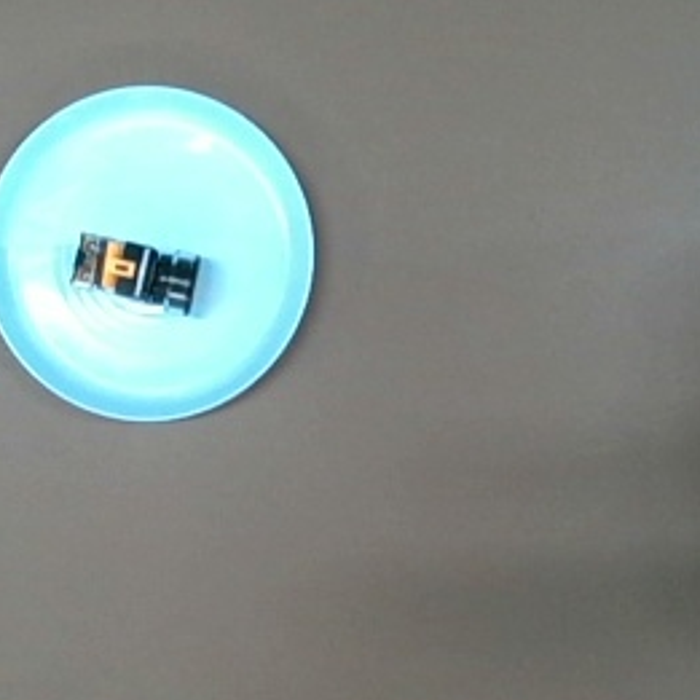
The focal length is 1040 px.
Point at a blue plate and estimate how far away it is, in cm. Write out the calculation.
Location: (162, 170)
Endpoints: (147, 87), (147, 419)
Size in the image = 419 − 87 = 332 px
Real size ≈ 18.5 cm
Depth = focal length × real size ÷ size in the image = 1040 × 18.5 ÷ 332 = 58.0 cm
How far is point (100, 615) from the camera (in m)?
0.604
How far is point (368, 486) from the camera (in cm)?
59.9
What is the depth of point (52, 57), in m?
0.593
